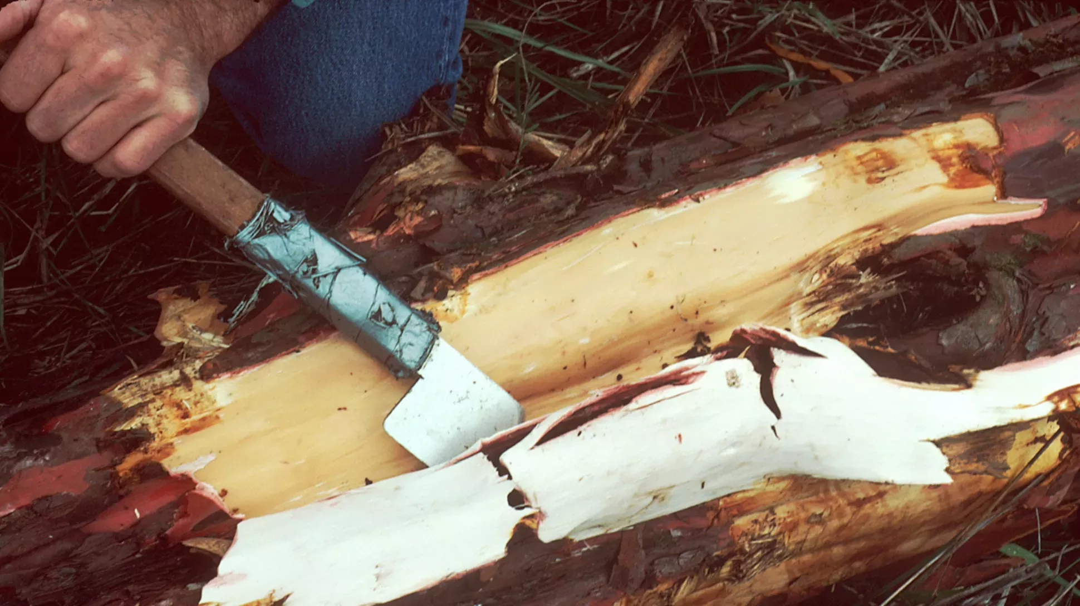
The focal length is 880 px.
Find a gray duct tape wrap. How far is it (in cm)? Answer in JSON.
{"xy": [337, 286], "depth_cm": 42.5}
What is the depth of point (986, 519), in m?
0.472
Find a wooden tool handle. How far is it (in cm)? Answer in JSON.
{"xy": [207, 186], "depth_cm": 42.4}
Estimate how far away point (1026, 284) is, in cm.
45.6
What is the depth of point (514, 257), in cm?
44.5
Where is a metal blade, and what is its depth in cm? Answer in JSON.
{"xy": [450, 409], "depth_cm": 43.6}
